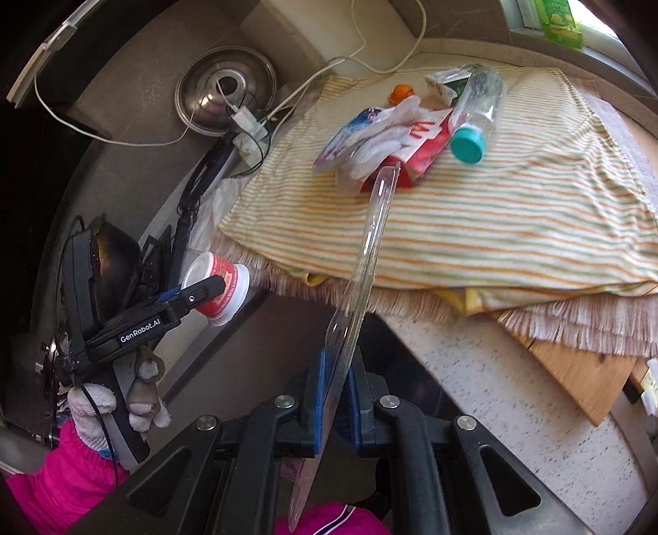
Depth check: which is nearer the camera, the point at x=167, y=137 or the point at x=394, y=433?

The point at x=394, y=433

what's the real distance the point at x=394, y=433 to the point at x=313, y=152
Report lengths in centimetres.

~39.0 centimetres

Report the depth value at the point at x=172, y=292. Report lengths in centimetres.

~23.2 centimetres

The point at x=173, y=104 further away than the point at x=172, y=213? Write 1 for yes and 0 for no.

0

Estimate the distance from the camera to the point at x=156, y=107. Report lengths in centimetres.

~44.8 centimetres

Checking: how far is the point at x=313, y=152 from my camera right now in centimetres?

~35.9 centimetres

